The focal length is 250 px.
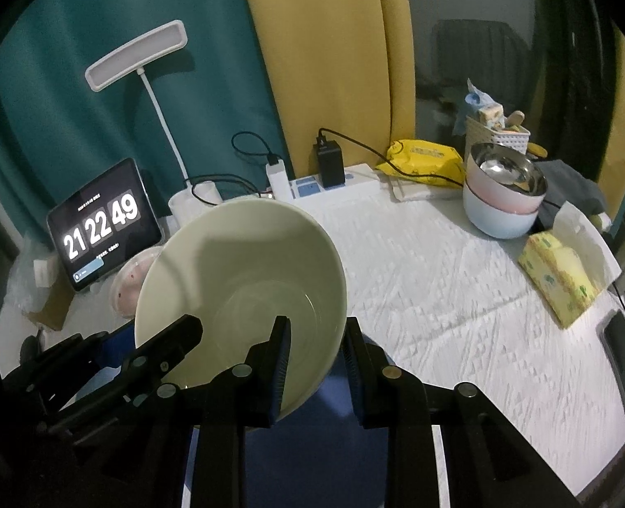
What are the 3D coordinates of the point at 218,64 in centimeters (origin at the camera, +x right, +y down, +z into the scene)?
(-14.4, -29.0, 28.6)

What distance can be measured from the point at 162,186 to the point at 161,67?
243mm

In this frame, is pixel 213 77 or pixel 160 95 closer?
pixel 160 95

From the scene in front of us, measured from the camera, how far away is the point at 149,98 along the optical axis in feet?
0.90

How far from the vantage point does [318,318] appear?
148 millimetres

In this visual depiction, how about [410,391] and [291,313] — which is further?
[291,313]

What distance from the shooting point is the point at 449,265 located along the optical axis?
277 millimetres

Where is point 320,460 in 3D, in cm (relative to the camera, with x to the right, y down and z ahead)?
(0.6, 17.7, 16.3)

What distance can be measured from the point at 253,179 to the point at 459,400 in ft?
1.48

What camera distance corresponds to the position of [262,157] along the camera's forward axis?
42.1 centimetres

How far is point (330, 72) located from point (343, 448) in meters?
0.45

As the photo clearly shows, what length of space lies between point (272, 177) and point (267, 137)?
11.2 centimetres

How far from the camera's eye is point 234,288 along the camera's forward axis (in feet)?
0.56

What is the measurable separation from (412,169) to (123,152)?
52.4cm

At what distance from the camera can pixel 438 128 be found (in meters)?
0.52

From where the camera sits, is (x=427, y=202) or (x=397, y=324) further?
(x=427, y=202)

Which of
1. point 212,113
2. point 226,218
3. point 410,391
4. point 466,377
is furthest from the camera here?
point 212,113

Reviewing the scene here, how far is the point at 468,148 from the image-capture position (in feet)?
1.21

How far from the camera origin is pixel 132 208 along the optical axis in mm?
364

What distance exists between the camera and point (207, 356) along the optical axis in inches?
5.67

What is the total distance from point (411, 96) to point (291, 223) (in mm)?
349

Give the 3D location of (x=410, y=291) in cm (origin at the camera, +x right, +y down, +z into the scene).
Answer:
(11.0, 4.2, 26.7)

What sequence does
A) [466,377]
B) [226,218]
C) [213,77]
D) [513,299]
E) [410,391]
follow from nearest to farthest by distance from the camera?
[410,391] → [226,218] → [466,377] → [513,299] → [213,77]
